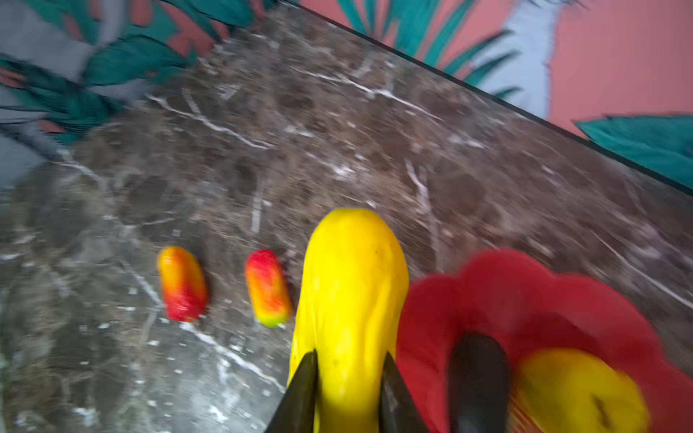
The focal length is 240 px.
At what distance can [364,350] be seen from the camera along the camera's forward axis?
80 millimetres

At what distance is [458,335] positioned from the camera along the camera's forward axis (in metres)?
0.232

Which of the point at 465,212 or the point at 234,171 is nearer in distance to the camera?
the point at 465,212

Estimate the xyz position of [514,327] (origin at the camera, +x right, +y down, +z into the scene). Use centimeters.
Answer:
(16.5, 9.9, 23.8)

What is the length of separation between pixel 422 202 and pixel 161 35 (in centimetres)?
56.2

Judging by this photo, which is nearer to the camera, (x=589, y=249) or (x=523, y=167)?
(x=589, y=249)

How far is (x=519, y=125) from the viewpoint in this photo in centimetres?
36.7

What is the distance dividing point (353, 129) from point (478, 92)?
0.217 metres

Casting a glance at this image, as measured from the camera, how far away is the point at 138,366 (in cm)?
26.4

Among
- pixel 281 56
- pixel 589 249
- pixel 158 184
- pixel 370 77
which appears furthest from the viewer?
pixel 281 56

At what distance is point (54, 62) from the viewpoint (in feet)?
1.293

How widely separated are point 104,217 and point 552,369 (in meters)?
0.535

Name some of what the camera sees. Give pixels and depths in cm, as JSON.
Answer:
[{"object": "bumpy yellow fruit", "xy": [578, 390], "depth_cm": 17.5}, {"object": "long yellow fruit", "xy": [348, 285], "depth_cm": 8.9}]

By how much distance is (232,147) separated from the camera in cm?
38.0

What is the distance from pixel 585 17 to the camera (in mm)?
277

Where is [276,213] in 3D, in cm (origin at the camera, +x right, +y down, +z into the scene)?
(-9.1, -0.6, 32.7)

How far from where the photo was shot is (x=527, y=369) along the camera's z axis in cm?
20.4

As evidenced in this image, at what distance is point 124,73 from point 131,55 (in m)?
0.034
